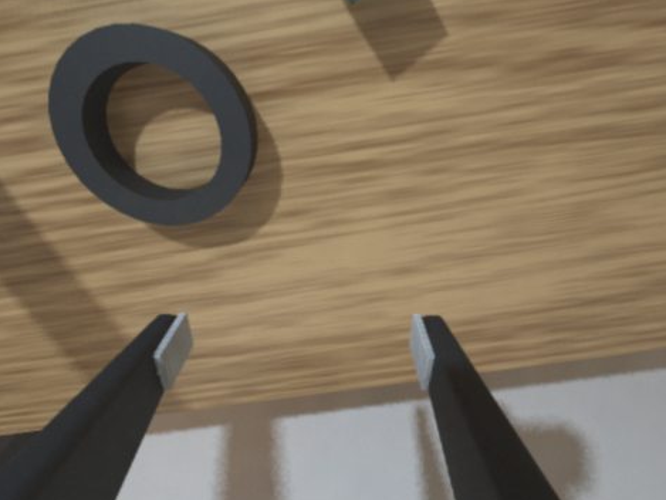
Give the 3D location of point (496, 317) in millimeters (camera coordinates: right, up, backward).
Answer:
(139, -57, -292)

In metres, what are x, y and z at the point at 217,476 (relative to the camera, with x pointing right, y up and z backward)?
(-0.153, -0.301, -0.464)

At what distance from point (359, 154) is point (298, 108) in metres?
0.048

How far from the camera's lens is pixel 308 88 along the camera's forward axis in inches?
8.22

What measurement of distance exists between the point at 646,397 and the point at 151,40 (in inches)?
26.49

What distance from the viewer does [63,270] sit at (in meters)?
0.262

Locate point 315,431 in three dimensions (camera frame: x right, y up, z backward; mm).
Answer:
(-24, -261, -500)

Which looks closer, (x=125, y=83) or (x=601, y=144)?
(x=125, y=83)

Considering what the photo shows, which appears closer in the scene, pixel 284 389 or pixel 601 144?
pixel 601 144

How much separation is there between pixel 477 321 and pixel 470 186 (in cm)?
12.2

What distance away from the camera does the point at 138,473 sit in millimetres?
486

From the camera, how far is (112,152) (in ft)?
0.716

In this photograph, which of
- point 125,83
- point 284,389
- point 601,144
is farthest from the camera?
point 284,389

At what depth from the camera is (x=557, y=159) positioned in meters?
0.232

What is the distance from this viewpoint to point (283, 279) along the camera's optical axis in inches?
10.63

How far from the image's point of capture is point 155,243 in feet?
0.833

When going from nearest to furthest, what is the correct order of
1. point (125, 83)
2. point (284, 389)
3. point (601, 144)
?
point (125, 83), point (601, 144), point (284, 389)

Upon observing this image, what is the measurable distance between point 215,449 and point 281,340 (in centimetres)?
31.5

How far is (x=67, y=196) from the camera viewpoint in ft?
0.776

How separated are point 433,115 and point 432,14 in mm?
54

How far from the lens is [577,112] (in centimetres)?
21.8

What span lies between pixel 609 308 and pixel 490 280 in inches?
4.47
